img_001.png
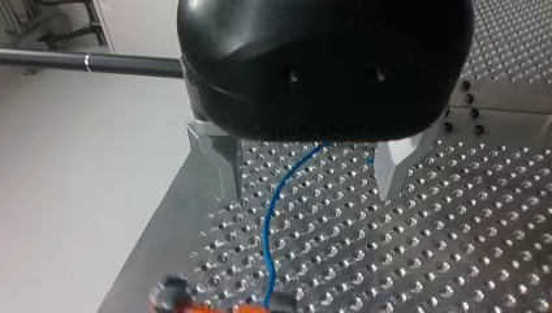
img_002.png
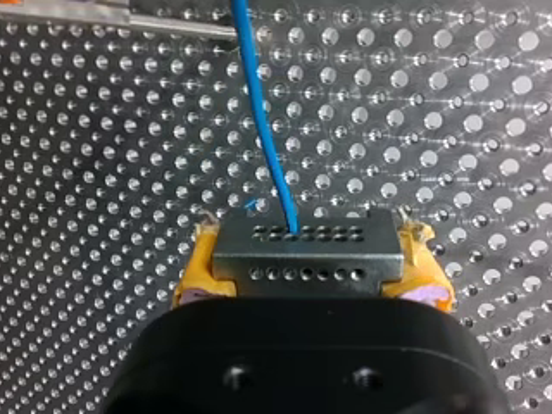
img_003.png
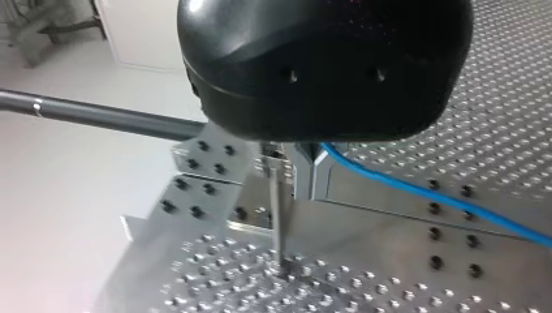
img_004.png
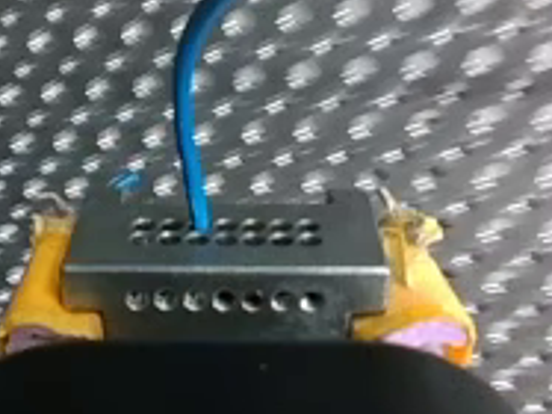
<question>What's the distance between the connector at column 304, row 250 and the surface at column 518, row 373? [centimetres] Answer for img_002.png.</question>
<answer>About 22.6 cm, straight-line.</answer>
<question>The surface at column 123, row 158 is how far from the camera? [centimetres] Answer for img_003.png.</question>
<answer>About 145.2 cm from the camera.</answer>
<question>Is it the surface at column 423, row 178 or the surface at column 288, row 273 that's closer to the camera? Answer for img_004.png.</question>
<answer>It's the surface at column 288, row 273.</answer>
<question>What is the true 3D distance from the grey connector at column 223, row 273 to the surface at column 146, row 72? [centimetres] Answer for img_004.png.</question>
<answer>Estimated: 22.4 cm.</answer>
